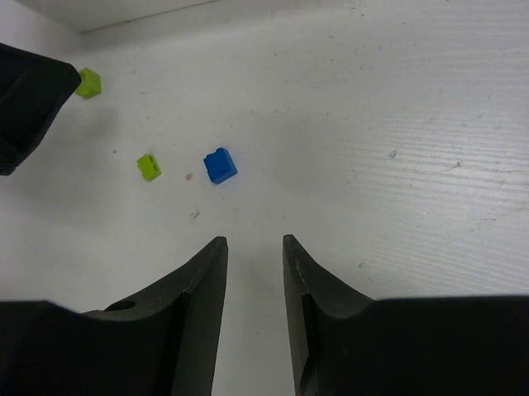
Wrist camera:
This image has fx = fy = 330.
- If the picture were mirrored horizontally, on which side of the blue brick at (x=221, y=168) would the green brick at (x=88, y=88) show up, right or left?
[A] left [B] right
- [B]
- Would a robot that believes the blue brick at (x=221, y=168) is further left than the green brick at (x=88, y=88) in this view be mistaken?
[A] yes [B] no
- [A]
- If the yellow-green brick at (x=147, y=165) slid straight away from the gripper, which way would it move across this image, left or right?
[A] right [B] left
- [B]
